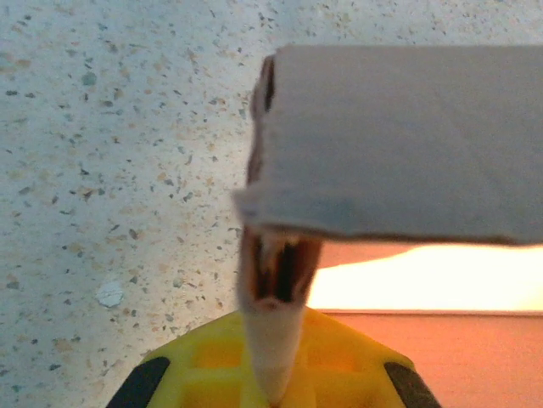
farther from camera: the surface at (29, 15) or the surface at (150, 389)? The surface at (29, 15).
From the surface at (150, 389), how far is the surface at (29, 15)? ~12.0 cm.
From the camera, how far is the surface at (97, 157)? ~10.8 cm.
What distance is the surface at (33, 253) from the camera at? ~9.8 cm.
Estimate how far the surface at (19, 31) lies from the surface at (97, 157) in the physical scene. ~4.6 cm.
